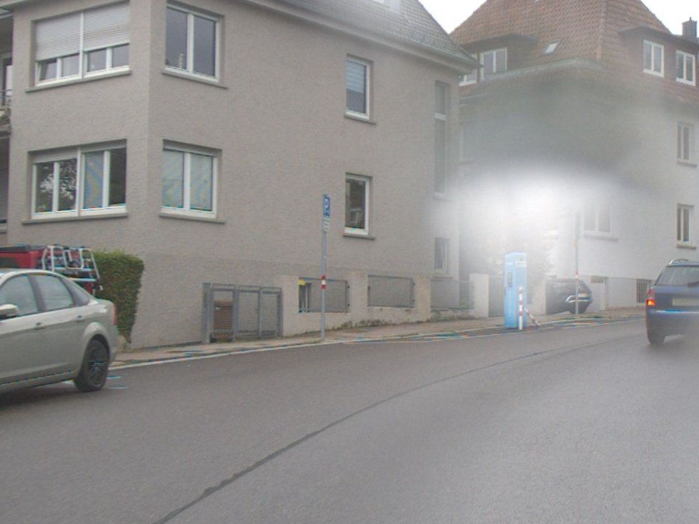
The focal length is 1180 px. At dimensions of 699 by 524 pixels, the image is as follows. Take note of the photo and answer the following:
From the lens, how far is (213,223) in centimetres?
2748

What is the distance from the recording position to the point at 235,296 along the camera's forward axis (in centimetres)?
2787

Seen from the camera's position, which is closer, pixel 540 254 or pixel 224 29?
pixel 224 29

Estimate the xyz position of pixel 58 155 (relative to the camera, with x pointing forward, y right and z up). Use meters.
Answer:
(28.28, -6.81, 2.41)

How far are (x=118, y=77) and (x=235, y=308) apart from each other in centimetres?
561

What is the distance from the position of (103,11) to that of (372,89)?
313 inches

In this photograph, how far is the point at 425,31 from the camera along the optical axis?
33.7 meters

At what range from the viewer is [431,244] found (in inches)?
1340

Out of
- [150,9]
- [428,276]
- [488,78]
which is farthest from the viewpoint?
[488,78]

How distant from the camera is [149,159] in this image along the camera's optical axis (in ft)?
85.6

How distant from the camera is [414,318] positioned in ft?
104

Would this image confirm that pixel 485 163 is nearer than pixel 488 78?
Yes

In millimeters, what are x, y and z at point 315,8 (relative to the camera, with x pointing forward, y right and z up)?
(29703, -830, 6063)

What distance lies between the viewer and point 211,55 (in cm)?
3383

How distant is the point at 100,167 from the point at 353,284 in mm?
6791

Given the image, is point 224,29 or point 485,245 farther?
point 485,245

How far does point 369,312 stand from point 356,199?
5.25m

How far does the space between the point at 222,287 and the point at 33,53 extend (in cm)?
720

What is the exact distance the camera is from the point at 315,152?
3022cm

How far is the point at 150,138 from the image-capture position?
26.1 meters

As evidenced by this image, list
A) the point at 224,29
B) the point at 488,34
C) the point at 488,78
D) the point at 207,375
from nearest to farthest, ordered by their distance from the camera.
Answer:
the point at 207,375 < the point at 224,29 < the point at 488,78 < the point at 488,34

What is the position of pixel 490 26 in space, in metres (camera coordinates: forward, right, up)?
(49.30, 5.89, 9.43)

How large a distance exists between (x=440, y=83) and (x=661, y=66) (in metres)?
13.2
